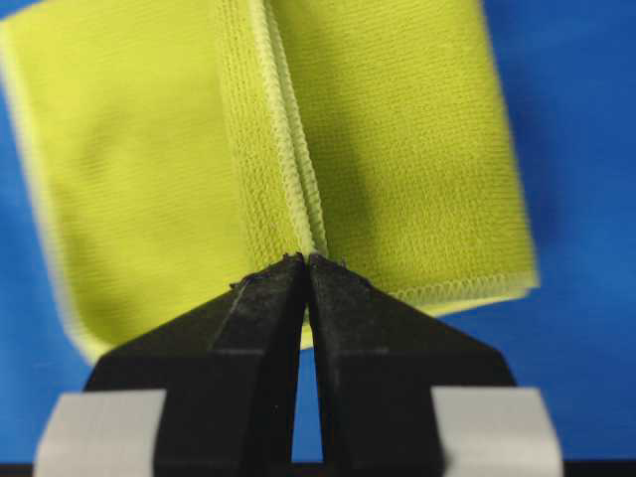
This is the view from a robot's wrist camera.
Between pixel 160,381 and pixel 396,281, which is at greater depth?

Pixel 396,281.

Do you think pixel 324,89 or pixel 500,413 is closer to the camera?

Pixel 500,413.

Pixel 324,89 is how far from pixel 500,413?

0.149 meters.

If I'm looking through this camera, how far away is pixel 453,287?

0.194 meters.

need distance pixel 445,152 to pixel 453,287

0.042 meters.

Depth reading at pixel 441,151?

0.201 meters.

